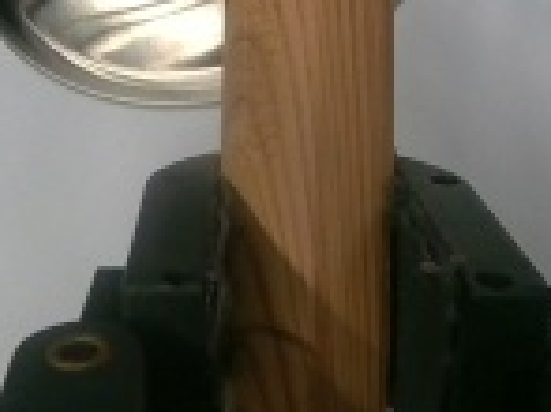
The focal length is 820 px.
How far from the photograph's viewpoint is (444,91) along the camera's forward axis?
0.730ft

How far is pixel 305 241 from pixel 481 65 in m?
0.147

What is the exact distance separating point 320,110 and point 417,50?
140mm

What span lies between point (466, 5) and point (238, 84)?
0.487ft

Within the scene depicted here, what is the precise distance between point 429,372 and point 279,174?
2.8 cm

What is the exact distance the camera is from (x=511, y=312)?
0.076 m

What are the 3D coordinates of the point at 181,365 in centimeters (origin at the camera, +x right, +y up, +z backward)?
(-0.9, -1.5, -7.6)

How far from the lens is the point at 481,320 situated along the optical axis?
76 millimetres

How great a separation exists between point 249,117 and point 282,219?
13 mm

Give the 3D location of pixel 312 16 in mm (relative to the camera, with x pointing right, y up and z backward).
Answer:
(4, 23, -97)

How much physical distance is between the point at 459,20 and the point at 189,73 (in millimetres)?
76

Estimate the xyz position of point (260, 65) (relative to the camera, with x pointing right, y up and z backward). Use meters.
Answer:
(-0.002, 0.017, -0.098)

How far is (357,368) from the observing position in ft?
0.306

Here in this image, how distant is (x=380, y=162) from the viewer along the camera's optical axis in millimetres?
98

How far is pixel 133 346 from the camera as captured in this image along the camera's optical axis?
0.239 feet

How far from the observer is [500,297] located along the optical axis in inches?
2.96

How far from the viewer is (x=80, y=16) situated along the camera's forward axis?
236 millimetres

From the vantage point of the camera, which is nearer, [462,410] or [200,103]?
[462,410]

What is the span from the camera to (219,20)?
23.2 centimetres
